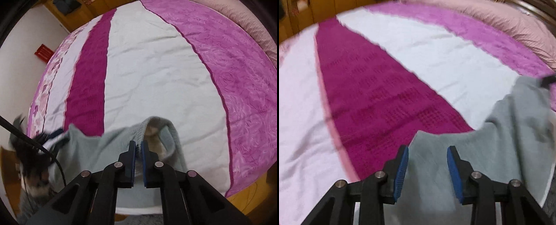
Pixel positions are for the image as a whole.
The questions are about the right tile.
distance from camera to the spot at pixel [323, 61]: 12.5 in
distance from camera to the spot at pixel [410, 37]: 15.8 in
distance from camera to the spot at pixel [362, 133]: 7.5 in
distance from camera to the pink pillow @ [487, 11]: 23.6 in
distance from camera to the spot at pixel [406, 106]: 8.8 in
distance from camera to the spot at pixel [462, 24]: 21.8 in
